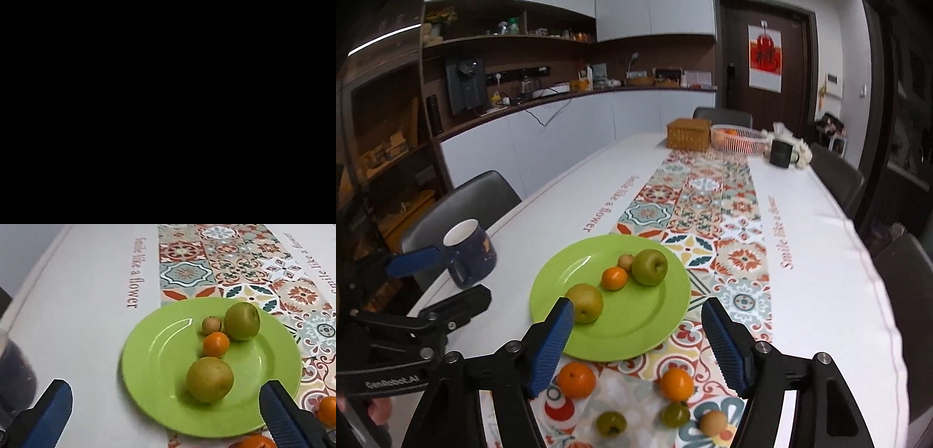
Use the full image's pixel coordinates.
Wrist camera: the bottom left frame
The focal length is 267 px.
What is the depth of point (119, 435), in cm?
26.5
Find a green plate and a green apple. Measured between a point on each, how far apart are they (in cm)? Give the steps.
Green plate: at (160, 364), depth: about 33.2 cm
Green apple: at (241, 321), depth: about 32.7 cm
Gap in the image plane: about 11.6 cm
Depth gap = 33.2 - 32.7 = 0.5 cm
Straight-line distance = sqrt(gap in the image plane^2 + depth gap^2) = sqrt(11.6^2 + 0.5^2) = 11.6 cm
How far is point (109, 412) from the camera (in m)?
0.288
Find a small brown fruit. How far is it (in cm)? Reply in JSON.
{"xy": [211, 325], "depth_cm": 35.6}
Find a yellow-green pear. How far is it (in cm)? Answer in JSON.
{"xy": [209, 379], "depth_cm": 26.2}
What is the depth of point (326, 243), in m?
0.597
